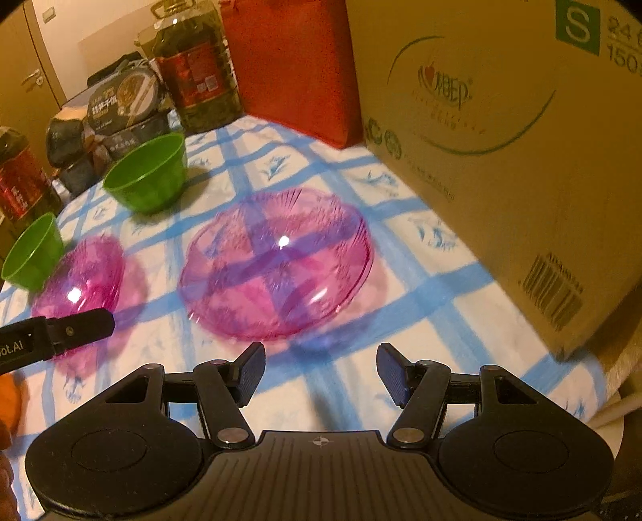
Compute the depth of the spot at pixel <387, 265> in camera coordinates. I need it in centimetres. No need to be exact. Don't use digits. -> Twenty-eight centimetres
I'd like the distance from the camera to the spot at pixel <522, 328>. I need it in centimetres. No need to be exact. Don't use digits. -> Twenty-two centimetres
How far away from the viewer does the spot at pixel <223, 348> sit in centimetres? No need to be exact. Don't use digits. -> Twenty-five centimetres
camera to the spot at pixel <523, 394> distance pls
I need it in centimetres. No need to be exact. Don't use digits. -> Seven centimetres
